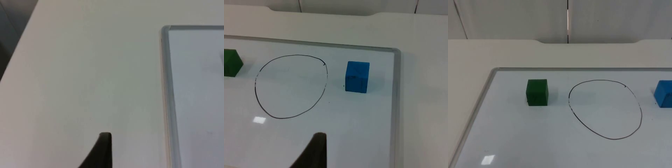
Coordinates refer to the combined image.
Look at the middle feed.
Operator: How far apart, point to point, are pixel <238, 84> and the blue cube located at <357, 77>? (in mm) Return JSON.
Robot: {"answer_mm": 292}
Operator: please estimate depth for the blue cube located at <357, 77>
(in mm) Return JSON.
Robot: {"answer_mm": 441}
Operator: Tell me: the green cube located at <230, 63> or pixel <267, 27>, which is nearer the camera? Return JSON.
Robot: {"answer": "green cube located at <230, 63>"}
